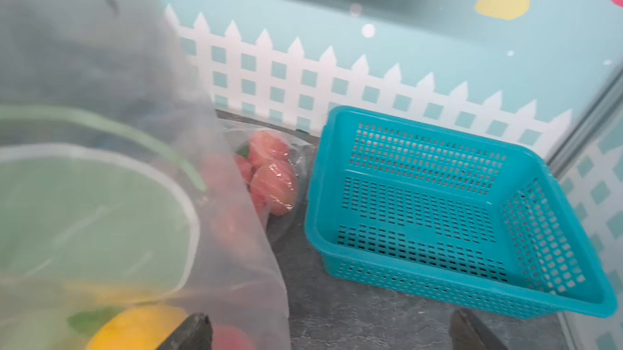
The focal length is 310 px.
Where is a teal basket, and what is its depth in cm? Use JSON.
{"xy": [443, 217], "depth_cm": 53.1}
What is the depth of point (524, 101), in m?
0.558
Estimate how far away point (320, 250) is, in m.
0.330
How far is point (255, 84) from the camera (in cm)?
63.4
